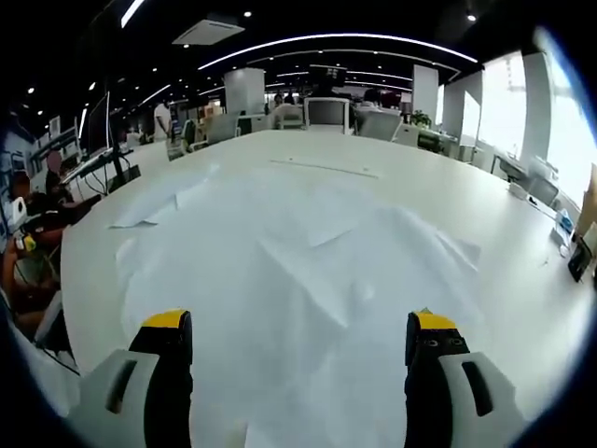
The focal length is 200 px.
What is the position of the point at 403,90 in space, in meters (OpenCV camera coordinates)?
(3.131, -4.098, 4.200)

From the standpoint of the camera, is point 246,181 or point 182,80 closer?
point 246,181

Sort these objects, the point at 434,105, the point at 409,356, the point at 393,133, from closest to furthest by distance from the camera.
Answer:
the point at 409,356 < the point at 393,133 < the point at 434,105

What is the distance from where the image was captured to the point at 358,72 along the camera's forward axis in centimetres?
443.9

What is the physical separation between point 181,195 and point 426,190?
0.500 metres

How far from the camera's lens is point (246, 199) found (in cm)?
31.4

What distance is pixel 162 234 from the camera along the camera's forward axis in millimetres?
238

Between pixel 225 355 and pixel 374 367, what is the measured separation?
0.109 meters

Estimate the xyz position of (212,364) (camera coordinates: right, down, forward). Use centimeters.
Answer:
(-6.4, 10.1, 10.8)

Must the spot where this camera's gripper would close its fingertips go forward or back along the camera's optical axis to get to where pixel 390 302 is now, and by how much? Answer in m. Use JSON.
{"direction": "forward", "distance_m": 0.022}

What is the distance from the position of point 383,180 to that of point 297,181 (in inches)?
7.23

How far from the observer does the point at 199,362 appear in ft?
0.351

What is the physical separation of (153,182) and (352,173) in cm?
53.9

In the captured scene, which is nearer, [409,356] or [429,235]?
[409,356]

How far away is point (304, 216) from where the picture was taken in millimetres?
267

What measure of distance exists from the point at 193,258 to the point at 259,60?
6.620 m

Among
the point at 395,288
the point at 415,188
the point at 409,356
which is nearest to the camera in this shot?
the point at 409,356

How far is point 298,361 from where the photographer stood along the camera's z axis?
11.4 cm

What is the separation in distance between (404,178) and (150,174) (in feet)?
2.560

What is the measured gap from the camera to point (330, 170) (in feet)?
1.401

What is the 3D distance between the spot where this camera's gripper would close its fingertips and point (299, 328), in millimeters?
27

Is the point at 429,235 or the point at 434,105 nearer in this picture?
the point at 429,235

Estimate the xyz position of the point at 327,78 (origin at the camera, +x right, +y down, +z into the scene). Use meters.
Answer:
(0.406, -2.076, 2.164)

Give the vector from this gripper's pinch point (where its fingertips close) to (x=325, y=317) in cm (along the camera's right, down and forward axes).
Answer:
(1.0, 1.7, 1.6)

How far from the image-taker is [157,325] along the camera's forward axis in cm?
7.6

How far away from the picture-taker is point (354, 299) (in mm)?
157

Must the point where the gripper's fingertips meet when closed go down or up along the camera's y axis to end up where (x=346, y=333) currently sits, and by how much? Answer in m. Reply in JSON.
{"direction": "down", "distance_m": 0.026}
